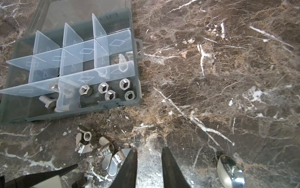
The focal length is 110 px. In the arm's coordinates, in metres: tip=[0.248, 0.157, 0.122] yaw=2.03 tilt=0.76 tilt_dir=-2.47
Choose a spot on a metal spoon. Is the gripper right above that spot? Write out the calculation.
Metal spoon: at (230, 172)
Going straight down, the gripper lands at: (160, 138)
Gap right in the picture ≈ 0.108 m
Gap up in the picture ≈ -0.044 m
Picture right, in the arm's axes = (cos(yaw), sin(yaw)) = (cos(2.03), sin(2.03)) = (-0.443, 0.896)
Picture up, in the arm's axes = (-sin(yaw), cos(yaw)) = (-0.896, -0.443)
Move = gap right × picture right + gap up × picture up = 0.108 × (-0.443, 0.896) + (-0.044) × (-0.896, -0.443) = (-0.008, 0.116) m
New position = tip + move = (0.248, 0.157) + (-0.008, 0.116) = (0.240, 0.273) m
Length of the move = √((-0.008)² + 0.116²) = 0.116 m
Lined up (within 0.02 m)? 0.116 ≥ 0.02, so no
